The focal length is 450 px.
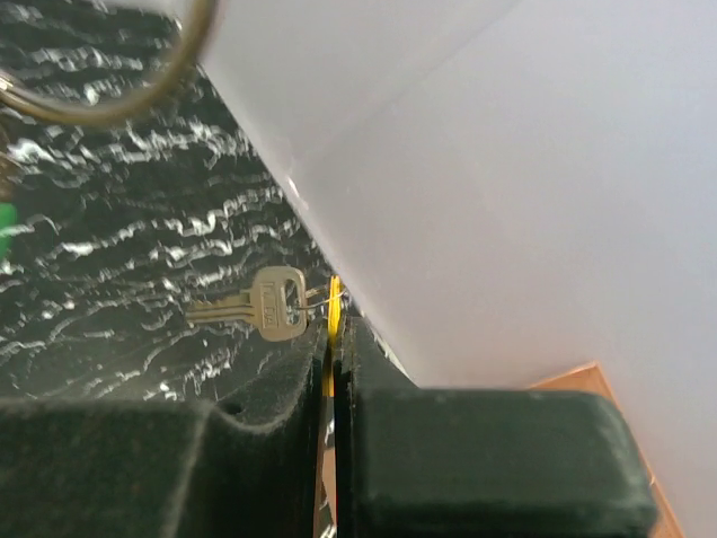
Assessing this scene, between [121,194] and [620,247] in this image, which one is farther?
[620,247]

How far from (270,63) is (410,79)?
0.254 m

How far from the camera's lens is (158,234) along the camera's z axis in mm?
552

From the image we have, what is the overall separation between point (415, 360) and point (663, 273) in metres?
0.393

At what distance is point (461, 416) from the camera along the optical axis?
0.120 ft

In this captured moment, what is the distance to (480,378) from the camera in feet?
2.399

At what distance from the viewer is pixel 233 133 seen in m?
0.750

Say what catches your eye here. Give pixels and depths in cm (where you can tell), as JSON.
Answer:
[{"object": "yellow key", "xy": [333, 322]}, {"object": "green key", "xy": [3, 219], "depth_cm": 43.5}, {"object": "keyring", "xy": [100, 112]}]

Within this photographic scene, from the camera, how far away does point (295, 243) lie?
728mm

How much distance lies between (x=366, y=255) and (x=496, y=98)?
315 mm

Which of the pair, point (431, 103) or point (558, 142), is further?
point (431, 103)

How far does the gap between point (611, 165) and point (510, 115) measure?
0.478ft

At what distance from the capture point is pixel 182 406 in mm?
36

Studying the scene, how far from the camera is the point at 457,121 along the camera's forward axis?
638 mm

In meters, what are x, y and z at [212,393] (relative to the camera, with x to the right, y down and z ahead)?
(-0.166, 0.141, 0.502)

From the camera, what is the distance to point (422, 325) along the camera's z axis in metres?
0.751

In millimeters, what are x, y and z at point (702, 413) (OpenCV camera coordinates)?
(460, 193, 583)

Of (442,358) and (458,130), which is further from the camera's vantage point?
(442,358)
